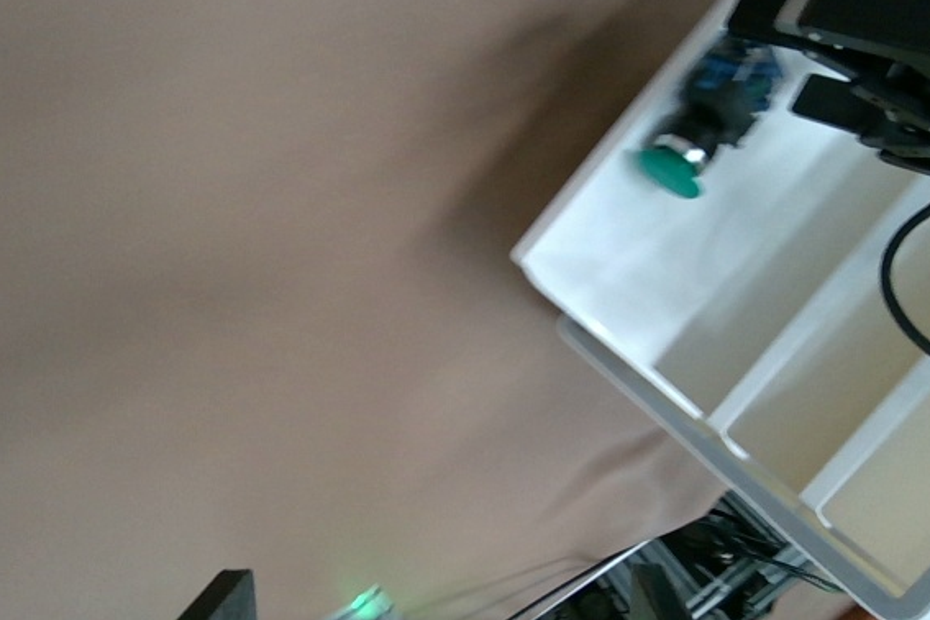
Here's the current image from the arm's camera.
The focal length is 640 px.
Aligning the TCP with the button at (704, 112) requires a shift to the right.
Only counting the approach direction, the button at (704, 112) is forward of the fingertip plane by 7.3 in.
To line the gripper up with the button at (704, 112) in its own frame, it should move 4.9 in to the right and 6.6 in up.
